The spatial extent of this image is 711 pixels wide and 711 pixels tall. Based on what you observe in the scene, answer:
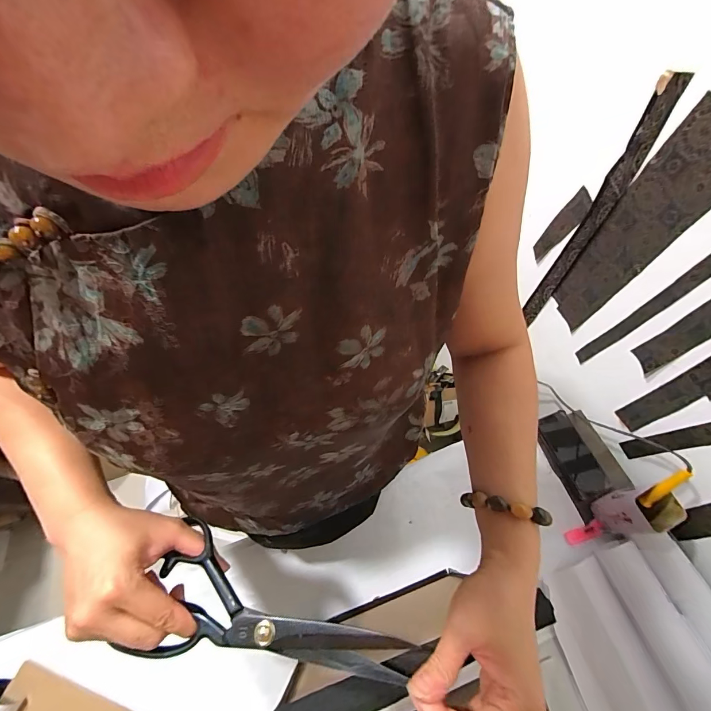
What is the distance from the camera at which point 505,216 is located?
278 millimetres

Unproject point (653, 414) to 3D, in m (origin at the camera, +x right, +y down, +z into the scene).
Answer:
(0.543, 0.108, 0.623)

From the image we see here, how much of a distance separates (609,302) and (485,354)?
46.1 cm

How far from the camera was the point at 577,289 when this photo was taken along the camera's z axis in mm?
705

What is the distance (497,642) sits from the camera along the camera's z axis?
0.769 feet

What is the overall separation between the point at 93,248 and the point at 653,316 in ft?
2.448

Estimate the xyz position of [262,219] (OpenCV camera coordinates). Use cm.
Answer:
(-4.3, -6.3, 15.8)

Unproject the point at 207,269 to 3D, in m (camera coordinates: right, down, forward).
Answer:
(-0.069, -0.040, 0.159)

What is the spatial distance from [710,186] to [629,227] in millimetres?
113

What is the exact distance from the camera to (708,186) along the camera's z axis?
469 mm

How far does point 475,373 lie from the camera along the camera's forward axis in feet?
1.178

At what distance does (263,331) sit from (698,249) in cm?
64.7

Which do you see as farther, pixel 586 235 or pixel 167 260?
pixel 586 235

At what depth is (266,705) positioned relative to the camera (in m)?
0.526

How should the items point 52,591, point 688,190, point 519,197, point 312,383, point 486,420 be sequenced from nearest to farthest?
point 312,383, point 519,197, point 486,420, point 688,190, point 52,591

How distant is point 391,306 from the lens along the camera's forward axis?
22.0 cm

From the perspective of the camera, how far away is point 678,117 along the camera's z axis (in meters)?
0.477

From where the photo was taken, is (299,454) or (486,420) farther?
(486,420)

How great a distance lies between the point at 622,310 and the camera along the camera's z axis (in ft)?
2.050

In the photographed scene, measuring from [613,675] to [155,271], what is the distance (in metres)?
0.814

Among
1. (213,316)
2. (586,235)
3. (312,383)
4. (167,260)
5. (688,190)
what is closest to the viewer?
(167,260)

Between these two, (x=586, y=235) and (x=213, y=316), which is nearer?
(x=213, y=316)

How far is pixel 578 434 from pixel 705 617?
32.2 cm
